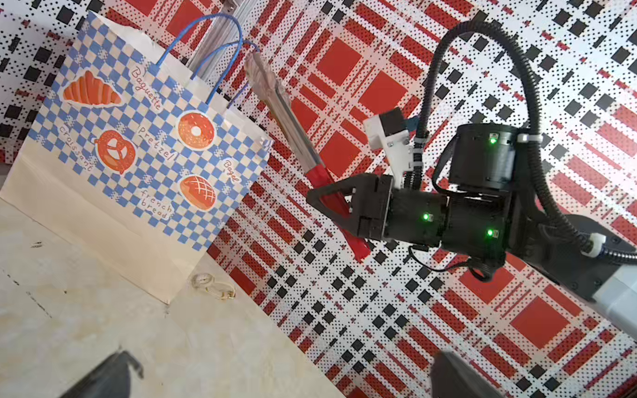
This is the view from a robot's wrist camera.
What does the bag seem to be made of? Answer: It seems to be made of paper.
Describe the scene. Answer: A black robot arm with small green lights holds a red-handled utensil in front of a red, white and black patterned backdrop. To the left, a bag printed with baked goods on a blue check stands on a pale surface. The view is tilted.
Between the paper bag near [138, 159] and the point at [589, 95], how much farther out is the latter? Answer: 213 mm
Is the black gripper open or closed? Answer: It is closed around a red-handled utensil.
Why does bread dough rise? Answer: Yeast ferments sugars in the dough and releases carbon dioxide gas, which gets trapped as bubbles.
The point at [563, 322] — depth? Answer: 630 mm
